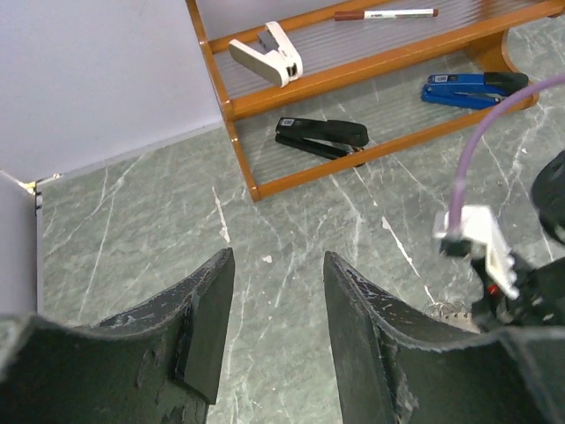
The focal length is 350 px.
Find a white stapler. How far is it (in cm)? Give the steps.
Location: (279, 65)
Edge pixels: (248, 68), (291, 44)
Span in pixels = √((291 - 248)² + (68 - 44)²) = 49 px
Actual span ≈ 6.2 cm
Depth = focal length · actual span / span in pixels = 350 · 6.2 / 49 = 44.3 cm
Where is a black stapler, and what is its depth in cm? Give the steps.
Location: (303, 134)
Edge pixels: (321, 156), (323, 121)
Span in pixels = √((323 - 321)² + (156 - 121)²) = 35 px
Actual span ≈ 5.7 cm
Depth = focal length · actual span / span in pixels = 350 · 5.7 / 35 = 57.0 cm
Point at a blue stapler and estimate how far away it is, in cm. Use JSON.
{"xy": [462, 90], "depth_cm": 57.1}
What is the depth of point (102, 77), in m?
0.497
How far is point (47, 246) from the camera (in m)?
0.537
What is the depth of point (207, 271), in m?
0.115
